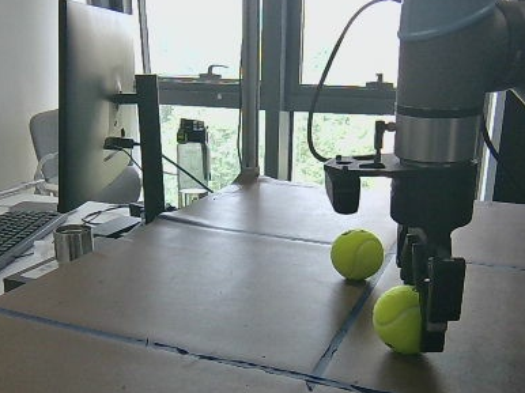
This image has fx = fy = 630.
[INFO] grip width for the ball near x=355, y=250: 7 centimetres
